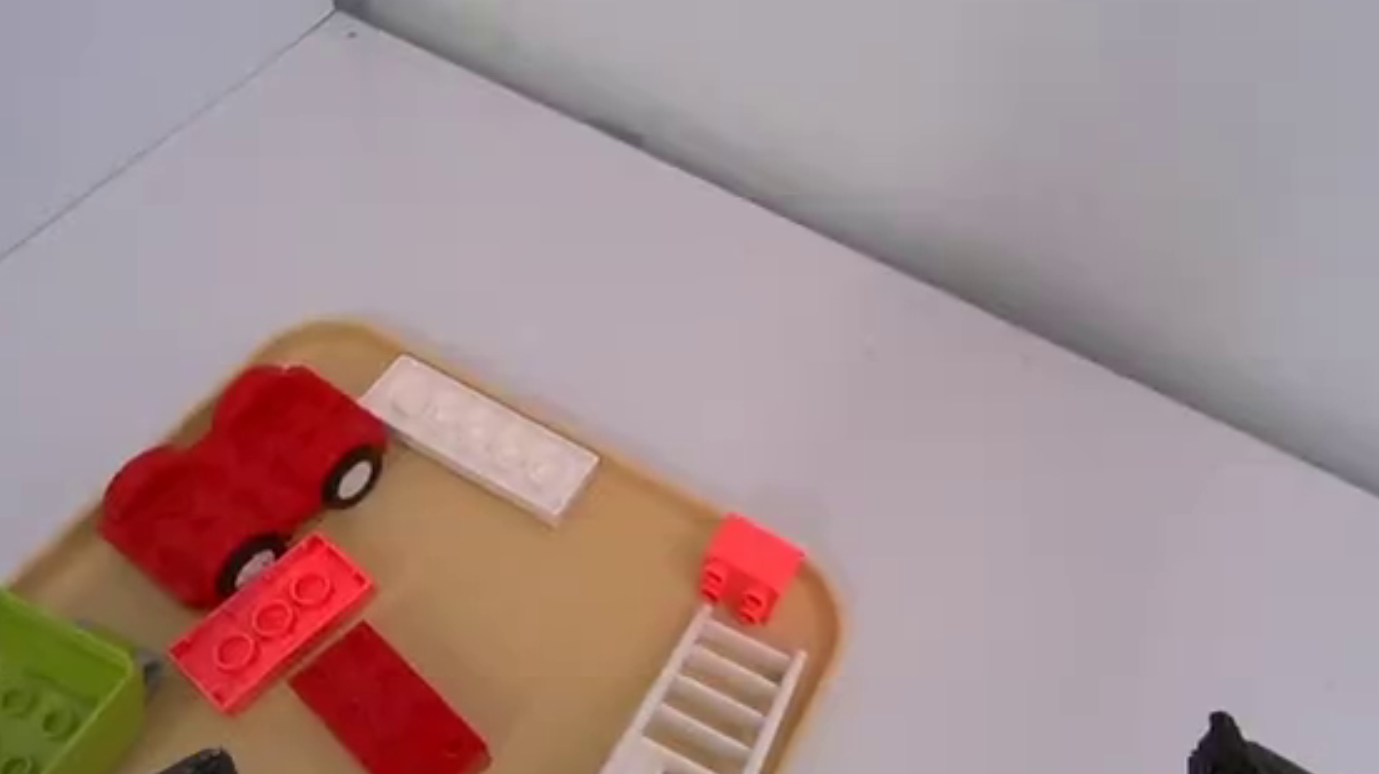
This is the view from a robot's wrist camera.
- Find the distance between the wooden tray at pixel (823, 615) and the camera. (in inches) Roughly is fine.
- 15 in.
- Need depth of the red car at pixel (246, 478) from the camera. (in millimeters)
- 354 mm.
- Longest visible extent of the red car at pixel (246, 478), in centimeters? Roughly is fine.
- 9 cm.
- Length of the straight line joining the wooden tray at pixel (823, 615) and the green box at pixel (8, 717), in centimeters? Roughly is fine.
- 28 cm.
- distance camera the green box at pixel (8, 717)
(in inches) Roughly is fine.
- 12 in.
